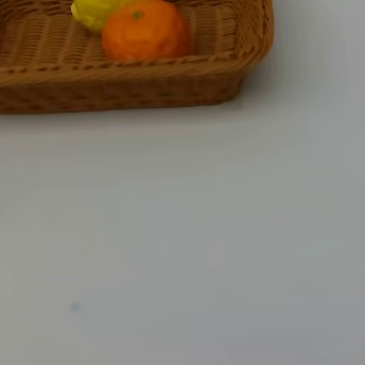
whats the distance to the tan basket at pixel <86, 86> from the gripper fingers
Use mm.
440 millimeters

